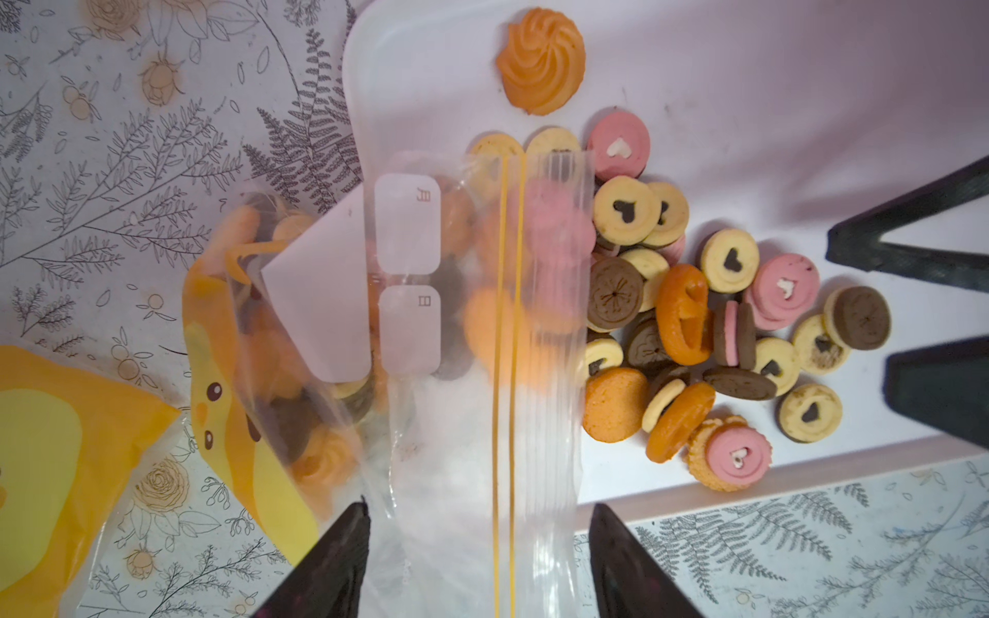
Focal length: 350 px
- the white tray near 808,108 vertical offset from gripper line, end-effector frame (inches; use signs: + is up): 3.9
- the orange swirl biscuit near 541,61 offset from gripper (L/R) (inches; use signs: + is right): 1.1
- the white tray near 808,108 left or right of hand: right
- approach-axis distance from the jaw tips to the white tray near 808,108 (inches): 5.3
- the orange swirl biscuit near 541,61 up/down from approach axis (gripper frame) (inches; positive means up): 4.6
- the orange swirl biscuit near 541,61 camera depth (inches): 6.3
